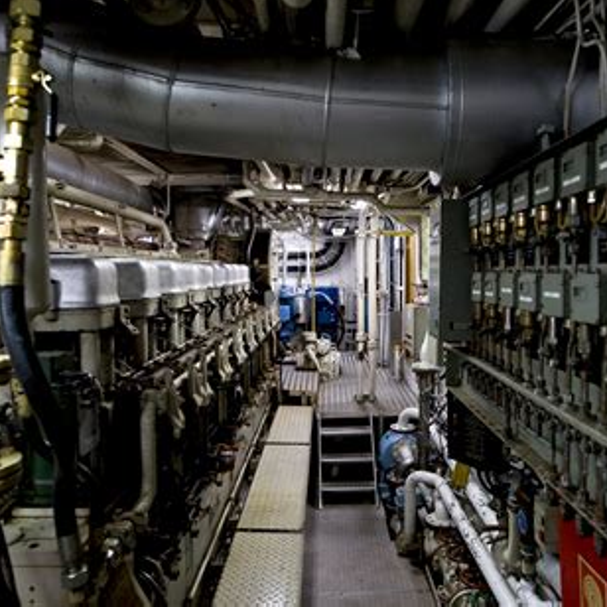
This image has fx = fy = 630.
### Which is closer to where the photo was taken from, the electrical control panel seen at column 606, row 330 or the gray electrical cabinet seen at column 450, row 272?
The electrical control panel

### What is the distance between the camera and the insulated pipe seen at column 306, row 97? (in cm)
210.4 centimeters

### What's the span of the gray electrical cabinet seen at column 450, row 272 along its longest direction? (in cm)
63.7 centimeters

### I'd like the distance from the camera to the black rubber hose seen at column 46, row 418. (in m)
1.496 meters

